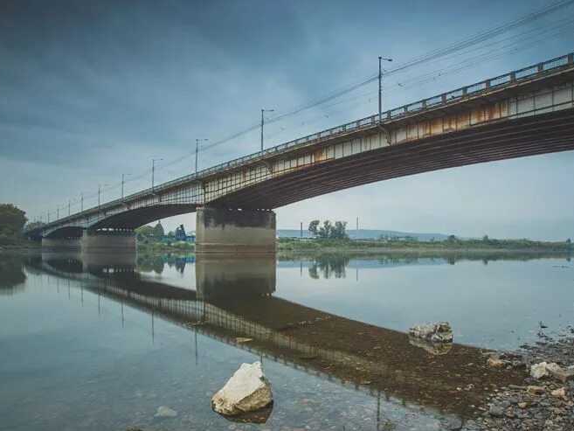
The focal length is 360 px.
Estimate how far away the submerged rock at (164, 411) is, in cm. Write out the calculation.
Edges: (155, 413), (177, 413)
Physical span ≈ 33.5 cm
Span in pixels = 177 - 155 = 22 px
Depth = focal length × physical span / span in pixels = 360 × 33.5 / 22 = 548.2 cm
